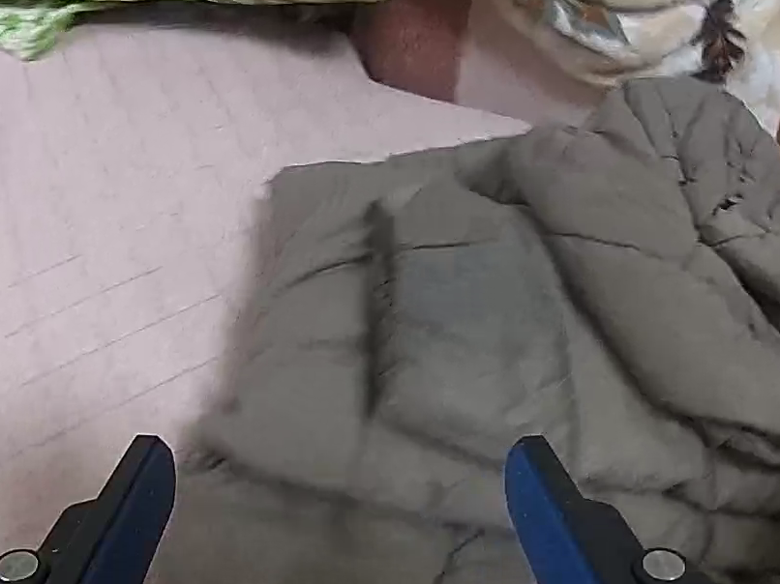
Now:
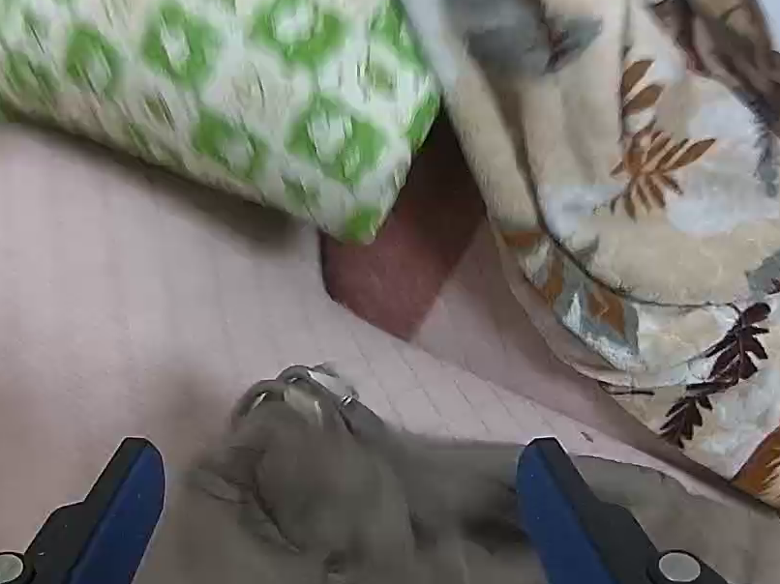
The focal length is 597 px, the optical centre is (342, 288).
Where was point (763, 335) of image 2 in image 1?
[737, 24]
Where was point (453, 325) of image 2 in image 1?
[479, 79]
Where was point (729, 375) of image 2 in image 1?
[720, 57]
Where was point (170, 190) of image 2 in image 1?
[230, 31]
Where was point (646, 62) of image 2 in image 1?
out of view
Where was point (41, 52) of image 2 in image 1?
out of view
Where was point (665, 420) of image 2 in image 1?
hidden
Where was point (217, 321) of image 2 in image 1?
[289, 93]
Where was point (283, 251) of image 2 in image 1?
[333, 57]
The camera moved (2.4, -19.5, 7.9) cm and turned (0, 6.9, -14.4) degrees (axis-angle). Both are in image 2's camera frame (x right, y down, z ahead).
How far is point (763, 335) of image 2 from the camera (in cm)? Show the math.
In image 1: (737, 24)
Lens distortion: too large to triangulate
Estimated depth: about 39.5 cm
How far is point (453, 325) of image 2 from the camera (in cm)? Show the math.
In image 1: (479, 79)
Lens distortion: too large to triangulate
Estimated depth: about 45.6 cm
